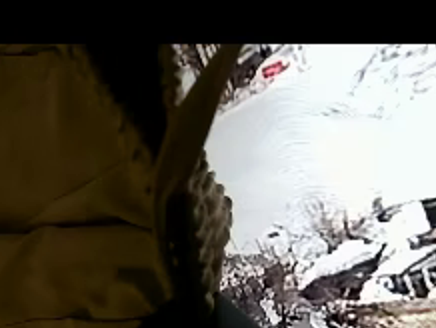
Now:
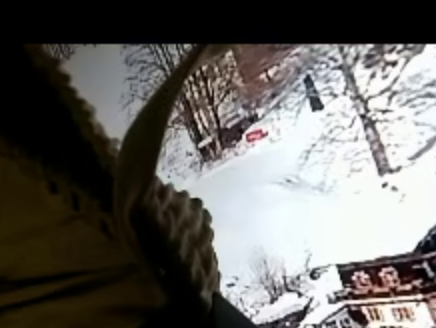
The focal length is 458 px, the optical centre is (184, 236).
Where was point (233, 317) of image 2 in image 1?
on the gripper
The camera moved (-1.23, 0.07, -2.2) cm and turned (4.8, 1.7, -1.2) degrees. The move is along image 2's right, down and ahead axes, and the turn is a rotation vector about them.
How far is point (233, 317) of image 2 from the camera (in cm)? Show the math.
In image 1: it moves with the camera, so can't triangulate
Estimated depth ≈ 16.4 cm
